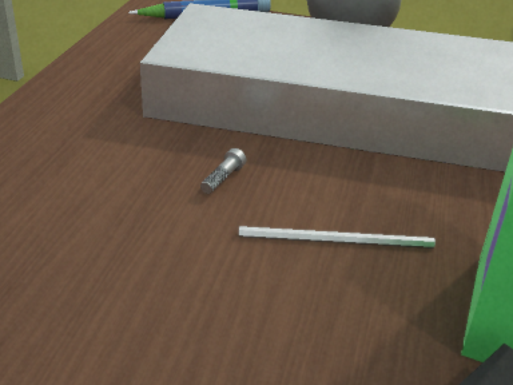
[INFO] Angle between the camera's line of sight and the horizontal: 38°
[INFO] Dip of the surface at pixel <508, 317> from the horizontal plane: 90°
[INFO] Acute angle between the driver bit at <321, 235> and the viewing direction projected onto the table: 90°
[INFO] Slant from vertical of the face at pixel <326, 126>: 0°
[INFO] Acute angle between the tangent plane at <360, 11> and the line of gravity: 3°
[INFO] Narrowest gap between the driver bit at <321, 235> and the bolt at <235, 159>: 2 centimetres
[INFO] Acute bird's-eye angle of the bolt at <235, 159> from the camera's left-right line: 62°
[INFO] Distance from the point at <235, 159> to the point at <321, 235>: 5 centimetres
